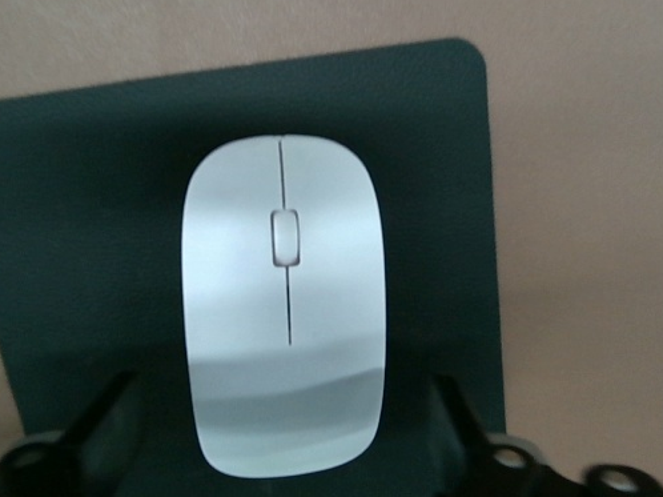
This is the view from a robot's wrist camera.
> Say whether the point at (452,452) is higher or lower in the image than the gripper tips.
Lower.
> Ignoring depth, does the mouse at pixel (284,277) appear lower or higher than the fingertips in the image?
Higher.
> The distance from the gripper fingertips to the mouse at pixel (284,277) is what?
4 centimeters.
